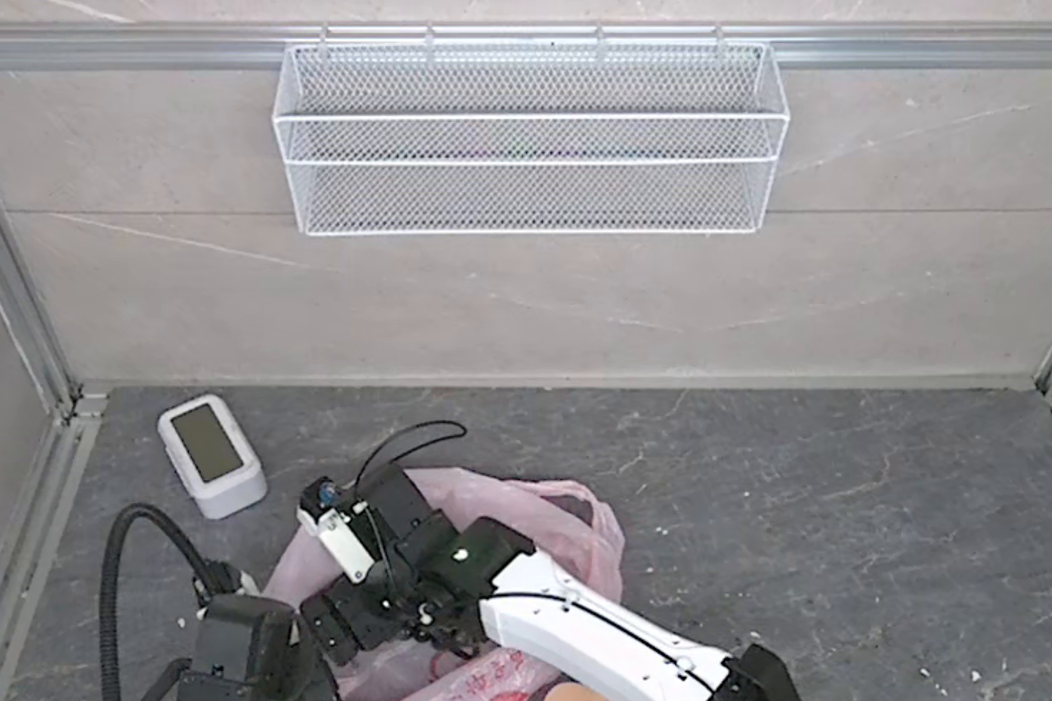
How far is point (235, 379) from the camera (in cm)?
125.9
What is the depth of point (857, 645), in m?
1.015
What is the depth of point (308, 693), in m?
0.798
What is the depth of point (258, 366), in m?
1.251
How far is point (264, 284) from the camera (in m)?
1.151
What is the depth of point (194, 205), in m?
1.077
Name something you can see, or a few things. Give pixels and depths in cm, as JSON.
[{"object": "white wire mesh basket", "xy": [361, 152], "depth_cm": 90.1}, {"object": "small white digital clock", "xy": [214, 459], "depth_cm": 110.4}]
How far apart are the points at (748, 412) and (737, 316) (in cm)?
11.2
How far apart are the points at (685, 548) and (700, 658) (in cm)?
41.3
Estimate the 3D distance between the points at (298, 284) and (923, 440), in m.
0.727
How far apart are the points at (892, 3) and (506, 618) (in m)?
0.647
